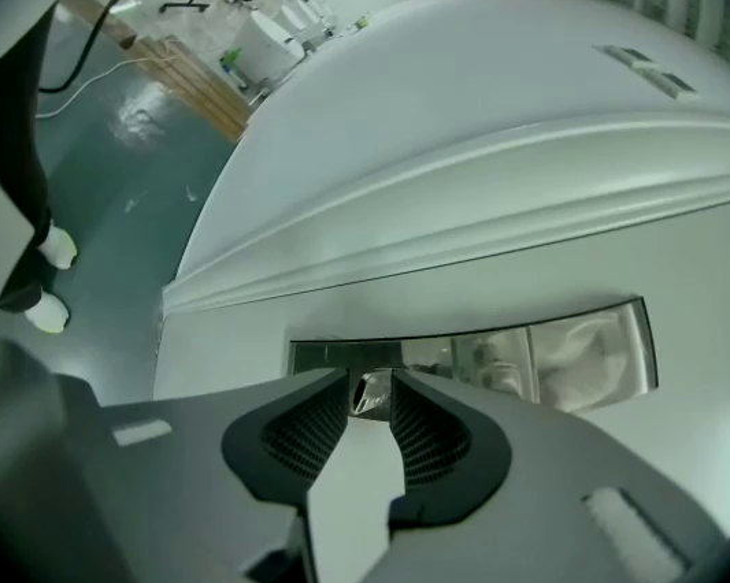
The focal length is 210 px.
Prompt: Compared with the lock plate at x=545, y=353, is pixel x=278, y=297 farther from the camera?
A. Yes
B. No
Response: A

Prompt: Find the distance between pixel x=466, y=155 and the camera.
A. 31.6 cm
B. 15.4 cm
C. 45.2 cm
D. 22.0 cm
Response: B

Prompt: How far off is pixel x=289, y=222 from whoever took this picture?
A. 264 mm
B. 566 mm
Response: A

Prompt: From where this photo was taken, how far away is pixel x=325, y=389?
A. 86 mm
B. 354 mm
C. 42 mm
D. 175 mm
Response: A

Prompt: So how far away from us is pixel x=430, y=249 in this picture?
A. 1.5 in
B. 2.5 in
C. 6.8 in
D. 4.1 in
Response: C

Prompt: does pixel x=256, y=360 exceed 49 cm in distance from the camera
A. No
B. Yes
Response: A

